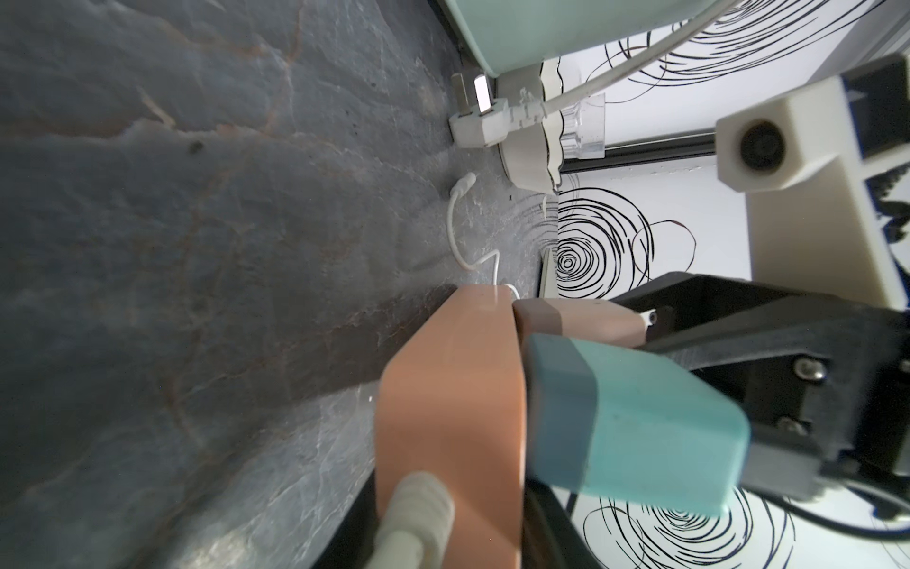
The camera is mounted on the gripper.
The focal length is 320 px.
**Question:** Using the camera on the wrist, should the hand be nudged up or down to point right at the teal charger near (636, 433)?
[A] up
[B] down
**Answer:** [A] up

**Question:** Left of the end effector or right of it, where's the teal charger near (636, 433)?
[A] right
[B] left
**Answer:** [A] right

**Question:** How far off is the teal charger near (636, 433) from whoever took this picture?
[A] 35 mm
[B] 68 mm
[C] 135 mm
[D] 18 mm
**Answer:** [B] 68 mm

